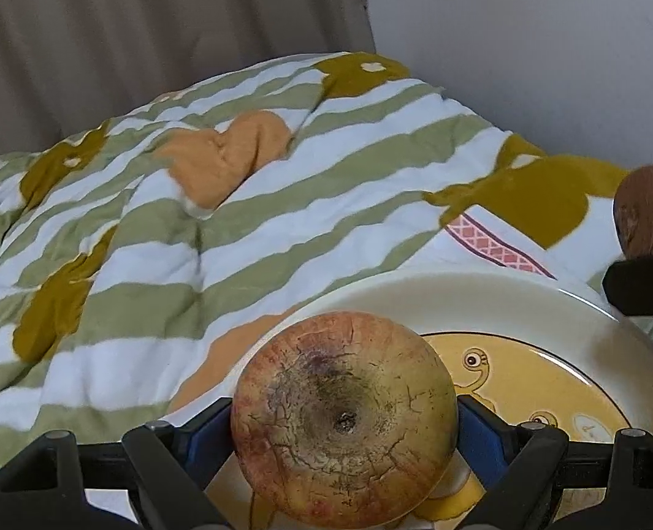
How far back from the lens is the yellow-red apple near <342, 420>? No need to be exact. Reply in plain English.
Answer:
It's roughly 120 mm from the lens.
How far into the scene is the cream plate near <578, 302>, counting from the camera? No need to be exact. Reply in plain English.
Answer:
Maybe 176 mm.
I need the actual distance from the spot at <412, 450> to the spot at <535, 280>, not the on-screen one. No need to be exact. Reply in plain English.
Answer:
I get 109 mm.
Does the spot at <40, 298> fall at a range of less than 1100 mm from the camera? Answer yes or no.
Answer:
yes
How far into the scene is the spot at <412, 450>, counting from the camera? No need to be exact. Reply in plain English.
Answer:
About 116 mm from the camera.
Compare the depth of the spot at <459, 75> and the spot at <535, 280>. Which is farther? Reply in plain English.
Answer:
Looks like the spot at <459, 75>.
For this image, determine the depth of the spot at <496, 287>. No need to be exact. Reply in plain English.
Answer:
194 mm or so.
